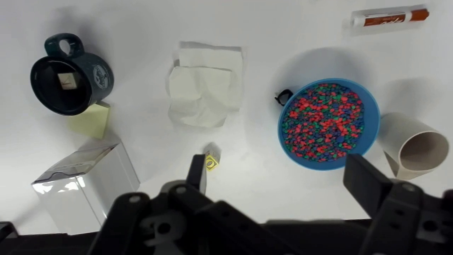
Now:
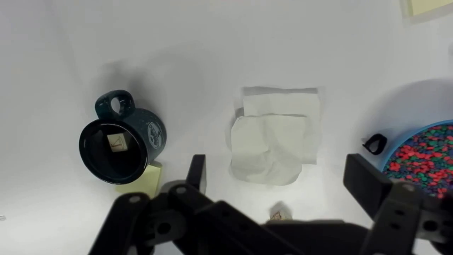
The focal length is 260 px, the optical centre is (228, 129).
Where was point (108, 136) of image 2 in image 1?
[59, 74]
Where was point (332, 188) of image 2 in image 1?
[251, 132]
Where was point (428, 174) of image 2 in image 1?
[320, 122]
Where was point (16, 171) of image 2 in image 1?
out of view
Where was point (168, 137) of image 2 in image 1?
[115, 81]
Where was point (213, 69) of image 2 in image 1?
[154, 22]
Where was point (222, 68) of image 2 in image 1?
[162, 22]
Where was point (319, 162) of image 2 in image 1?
[241, 110]
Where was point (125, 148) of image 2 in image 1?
[74, 86]
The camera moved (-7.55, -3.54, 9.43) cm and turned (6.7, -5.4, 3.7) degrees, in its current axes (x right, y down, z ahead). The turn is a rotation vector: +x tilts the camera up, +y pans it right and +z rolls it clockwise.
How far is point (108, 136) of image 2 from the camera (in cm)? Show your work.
In image 1: (59, 74)
Lens distortion: small
Without the rotation = (59, 74) rotated by (-6.7, 5.4, -3.7) degrees = (92, 117)
Parallax in y = 117 - 136 = -19 px
Pixels from centre = 117 - 129 = -12 px
Depth = (focal length * move down - pixels from centre * move ahead) / parallax = (260 * (-3.54) - (-12) * 9.43) / (-19) = (-920.4 - (-113.16)) / (-19) = -807.24 / (-19) = 42.5 cm
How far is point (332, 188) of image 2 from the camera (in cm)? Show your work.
In image 1: (251, 132)
Lens distortion: small
Without the rotation = (251, 132) rotated by (-6.7, 5.4, -3.7) degrees = (277, 160)
Parallax in x = 277 - 332 = -55 px
Pixels from centre = 277 - 228 = 49 px
Depth = (focal length * move right - pixels from centre * move ahead) / parallax = (260 * (-7.55) - 49 * 9.43) / (-55) = (-1963 - 462.07) / (-55) = -2425.07 / (-55) = 44.1 cm
